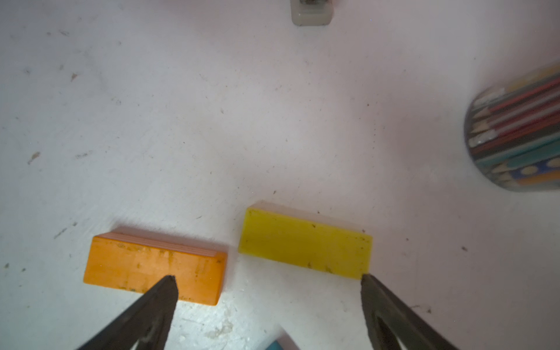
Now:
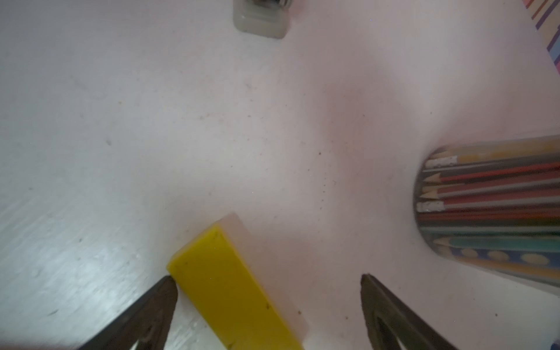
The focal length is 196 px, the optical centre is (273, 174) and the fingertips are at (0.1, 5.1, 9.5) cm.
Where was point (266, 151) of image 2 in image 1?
[324, 107]
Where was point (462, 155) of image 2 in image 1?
[510, 85]
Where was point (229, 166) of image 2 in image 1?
[298, 120]
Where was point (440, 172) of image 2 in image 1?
[488, 105]
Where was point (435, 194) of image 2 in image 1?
[485, 125]
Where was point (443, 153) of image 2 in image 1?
[491, 90]
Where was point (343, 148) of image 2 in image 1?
[388, 98]
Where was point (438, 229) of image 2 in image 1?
[493, 157]
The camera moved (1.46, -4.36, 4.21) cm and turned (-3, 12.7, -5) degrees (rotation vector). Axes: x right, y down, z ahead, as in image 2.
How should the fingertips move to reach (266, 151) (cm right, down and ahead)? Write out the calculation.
In image 1: (324, 107)
Lens distortion: small
Corrected for the turn = (324, 107) rotated by (3, -12.7, 5) degrees = (286, 101)
Shift in y = 101 − 151 = -50 px
Pixels from centre = 101 − 174 = -73 px
Depth = (focal length × move down − pixels from centre × move ahead) / shift = (196 × (-4.36) − (-73) × 4.21) / (-50) = (-854.56 − (-307.33)) / (-50) = -547.23 / (-50) = 10.9 cm
Right of the camera = (x − centre x) × depth / focal length = (266 − 273) × 10.9 / 196 = -0.4 cm
Down from the camera = (y − centre y) × depth / focal length = (151 − 174) × 10.9 / 196 = -1.3 cm
From the fingertips = (right, down, depth) − fingertips = (-0.4, -1.3, 10.9) − (0.1, 5.1, 9.5) = (-0.5, -6.4, 1.4) cm
Would closing now pinch that exact spot? no
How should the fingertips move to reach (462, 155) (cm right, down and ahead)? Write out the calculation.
In image 1: (510, 85)
Lens distortion: small, but non-square pixels can throw off triangulation
Depth ≈ 13.2 cm
Right of the camera = (x − centre x) × depth / focal length = (462 − 273) × 13.2 / 196 = 12.7 cm
Down from the camera = (y − centre y) × depth / focal length = (155 − 174) × 13.2 / 196 = -1.3 cm
From the fingertips = (right, down, depth) − fingertips = (12.7, -1.3, 13.2) − (0.1, 5.1, 9.5) = (12.6, -6.4, 3.7) cm
Would closing now pinch that exact spot? no
